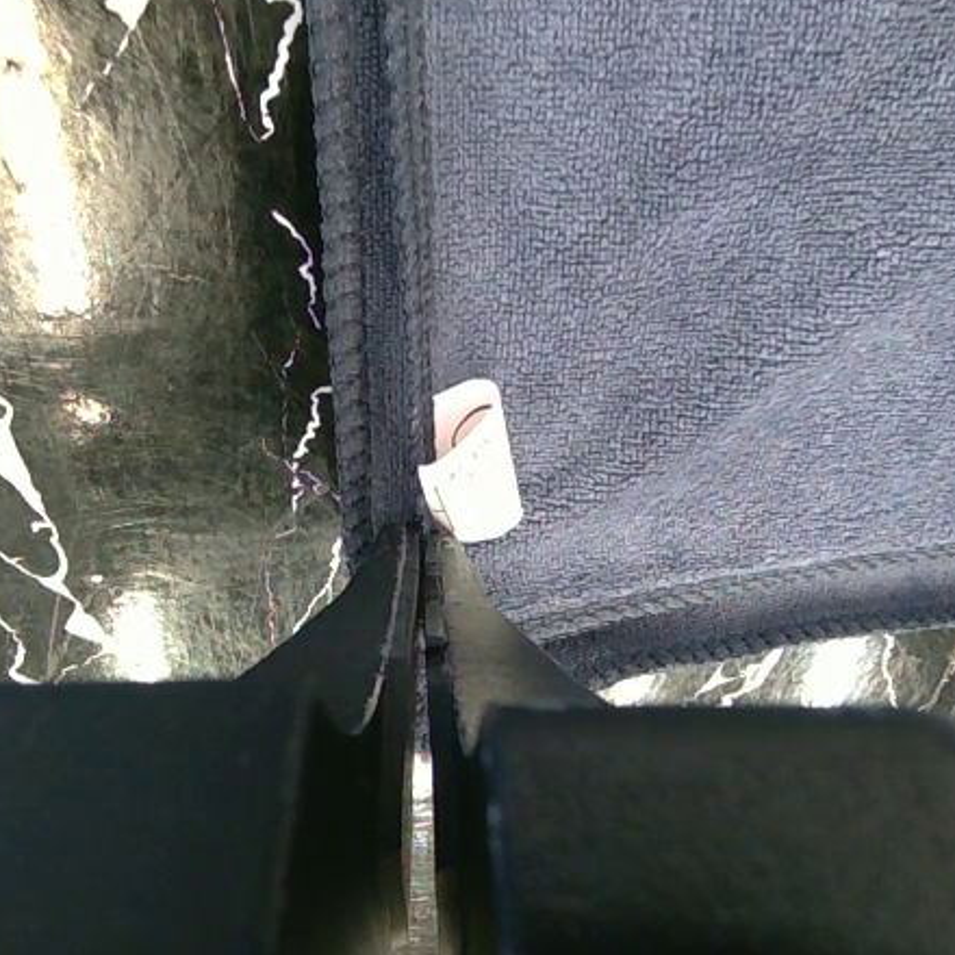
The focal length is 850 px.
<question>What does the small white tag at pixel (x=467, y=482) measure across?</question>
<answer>A grasp on the small white tag at pixel (x=467, y=482) requires a jaw opening of about 1.6 cm.</answer>
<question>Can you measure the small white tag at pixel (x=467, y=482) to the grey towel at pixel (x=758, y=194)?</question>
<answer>The segment joining the small white tag at pixel (x=467, y=482) and the grey towel at pixel (x=758, y=194) has a length of 6.7 cm.</answer>
